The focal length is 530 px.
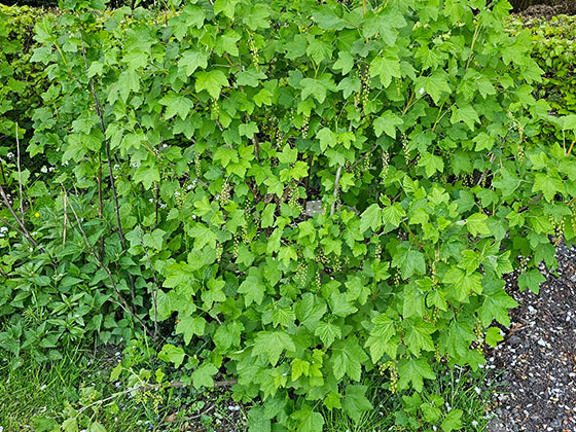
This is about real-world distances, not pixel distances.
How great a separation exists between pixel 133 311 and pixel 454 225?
170 cm

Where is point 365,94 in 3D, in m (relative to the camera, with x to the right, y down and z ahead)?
(0.27, -0.42, 1.81)

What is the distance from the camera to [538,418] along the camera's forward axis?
229cm

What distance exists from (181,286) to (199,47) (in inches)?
34.7

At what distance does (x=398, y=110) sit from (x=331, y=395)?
113 centimetres

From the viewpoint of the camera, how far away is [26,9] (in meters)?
4.13

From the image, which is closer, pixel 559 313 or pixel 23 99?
pixel 559 313

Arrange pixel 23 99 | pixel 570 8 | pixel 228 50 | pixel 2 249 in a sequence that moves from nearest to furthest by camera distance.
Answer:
pixel 228 50 < pixel 2 249 < pixel 23 99 < pixel 570 8

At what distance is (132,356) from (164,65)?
1.28 metres

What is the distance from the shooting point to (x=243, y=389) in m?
2.37

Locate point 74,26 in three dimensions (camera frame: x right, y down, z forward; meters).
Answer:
(-0.93, -0.83, 2.39)

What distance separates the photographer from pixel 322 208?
2.09 metres

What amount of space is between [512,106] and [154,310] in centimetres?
182

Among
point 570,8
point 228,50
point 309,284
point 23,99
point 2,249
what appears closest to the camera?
point 228,50

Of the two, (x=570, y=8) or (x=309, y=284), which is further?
(x=570, y=8)

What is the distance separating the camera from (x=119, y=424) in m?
2.45

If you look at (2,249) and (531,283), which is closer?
(531,283)

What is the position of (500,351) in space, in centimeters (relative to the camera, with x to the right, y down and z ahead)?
(107, 68, 264)

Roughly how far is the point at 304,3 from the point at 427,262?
3.42ft

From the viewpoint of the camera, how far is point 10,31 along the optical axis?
3567mm

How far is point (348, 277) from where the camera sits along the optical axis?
79.5 inches

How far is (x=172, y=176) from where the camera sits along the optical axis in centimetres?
218

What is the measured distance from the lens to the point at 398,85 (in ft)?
5.79
